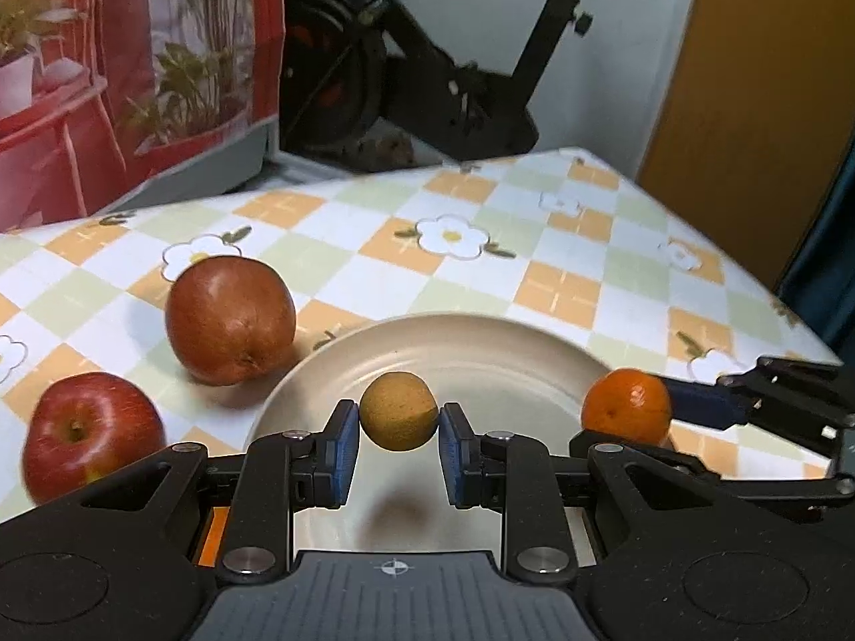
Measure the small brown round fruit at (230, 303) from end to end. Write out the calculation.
Physical size ≈ 6.0 cm
Endpoints: (230, 256), (230, 384)
Size in pixels = 384 - 256 = 128 px
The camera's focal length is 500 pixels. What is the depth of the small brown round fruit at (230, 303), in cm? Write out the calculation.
Distance = focal length * physical size / size in pixels = 500 * 6.0 / 128 = 23.4 cm
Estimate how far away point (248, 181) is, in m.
1.275
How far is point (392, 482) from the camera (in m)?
0.212
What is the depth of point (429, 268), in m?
0.335
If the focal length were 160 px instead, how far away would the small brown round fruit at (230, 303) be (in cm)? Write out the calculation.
Distance = focal length * physical size / size in pixels = 160 * 6.0 / 128 = 7.5 cm
